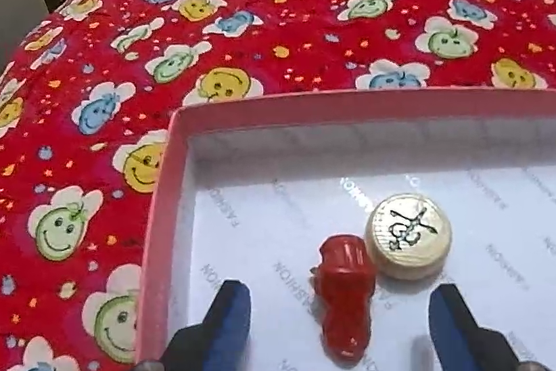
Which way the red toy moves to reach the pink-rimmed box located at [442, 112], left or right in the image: right.
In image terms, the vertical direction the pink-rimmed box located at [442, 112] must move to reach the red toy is down.
